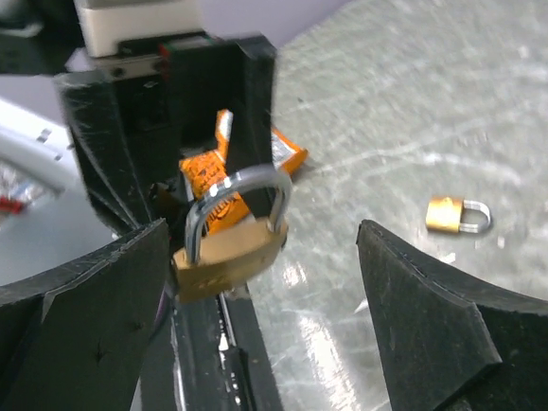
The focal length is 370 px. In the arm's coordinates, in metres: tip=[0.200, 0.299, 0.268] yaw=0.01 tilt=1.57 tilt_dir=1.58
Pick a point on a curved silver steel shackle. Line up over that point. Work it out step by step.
Curved silver steel shackle: pixel (262, 176)
Where the gripper would land: (398, 370)
Offset right in the image ~ 0.000 m
Offset up in the image ~ 0.025 m
Image right, in the arm's axes = (cos(yaw), sin(yaw)) = (cos(0.01), sin(0.01)) = (1.000, 0.010)
Image up, in the arm's axes = (-sin(yaw), cos(yaw)) = (-0.010, 1.000)
Move = offset right * image right + offset up * image up = 0.000 * (1.000, 0.010) + 0.025 * (-0.010, 1.000) = (0.000, 0.025) m
Target = tip + move = (0.200, 0.299) + (0.000, 0.025) = (0.200, 0.324) m
Distance to move = sqrt(0.000**2 + 0.025**2) = 0.025 m
Lined up before moving (within 0.02 m)? 0.025 >= 0.02, so no
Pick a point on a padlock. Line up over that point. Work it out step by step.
Padlock: pixel (445, 209)
Where the gripper would land: (398, 370)
Offset right in the image ~ 0.077 m
Offset up in the image ~ 0.138 m
Image right, in the arm's axes = (cos(yaw), sin(yaw)) = (cos(0.01), sin(0.01)) = (1.000, 0.010)
Image up, in the arm's axes = (-sin(yaw), cos(yaw)) = (-0.010, 1.000)
Move = offset right * image right + offset up * image up = 0.077 * (1.000, 0.010) + 0.138 * (-0.010, 1.000) = (0.076, 0.139) m
Target = tip + move = (0.200, 0.299) + (0.076, 0.139) = (0.276, 0.438) m
Distance to move = sqrt(0.076**2 + 0.139**2) = 0.158 m
Lined up before moving (within 0.02 m)? 0.158 >= 0.02, so no
